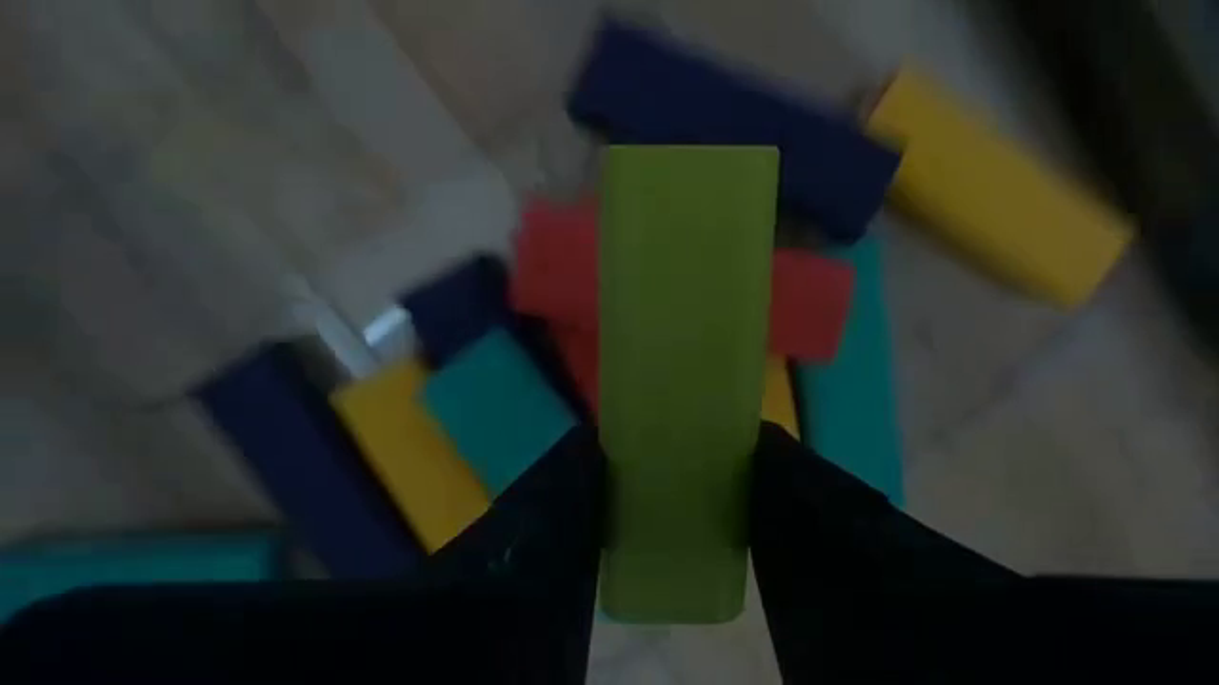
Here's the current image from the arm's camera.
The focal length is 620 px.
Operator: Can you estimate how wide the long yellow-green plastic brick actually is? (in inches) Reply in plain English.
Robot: Side to side, the width of the long yellow-green plastic brick is about 0.9 in.
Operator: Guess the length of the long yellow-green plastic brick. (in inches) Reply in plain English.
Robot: The longest visible dimension of the long yellow-green plastic brick is 2.8 in.
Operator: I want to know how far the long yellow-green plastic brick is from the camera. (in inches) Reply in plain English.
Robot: Seen from the camera, the long yellow-green plastic brick lies at a depth of 3.5 in.
